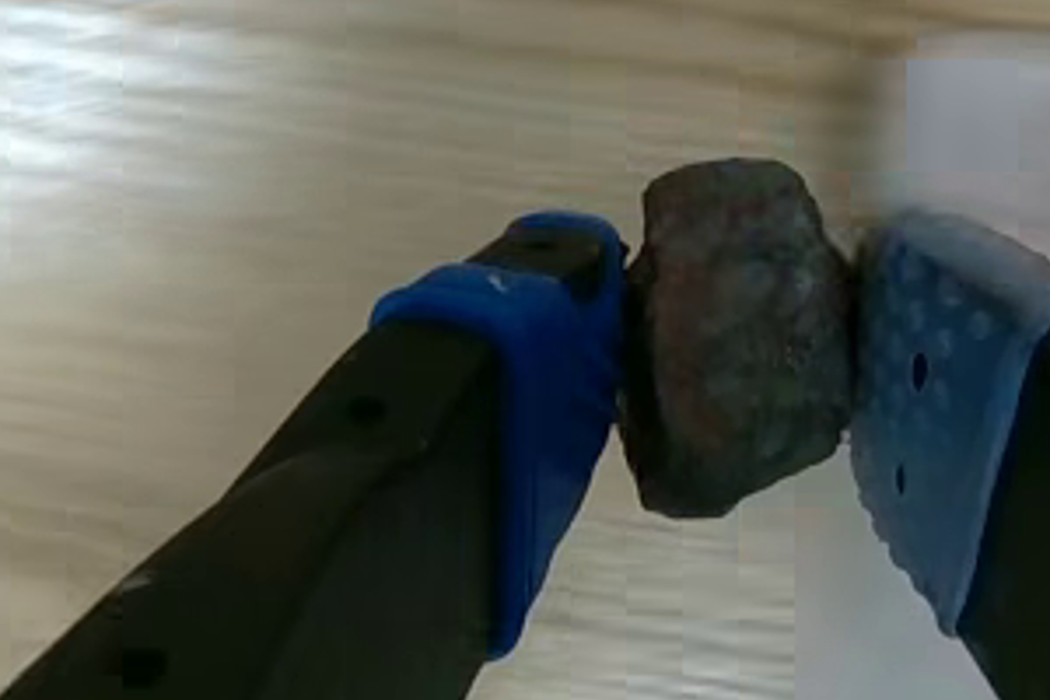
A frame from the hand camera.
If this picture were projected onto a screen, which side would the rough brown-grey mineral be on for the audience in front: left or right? right
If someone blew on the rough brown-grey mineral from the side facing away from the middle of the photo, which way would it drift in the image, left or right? left
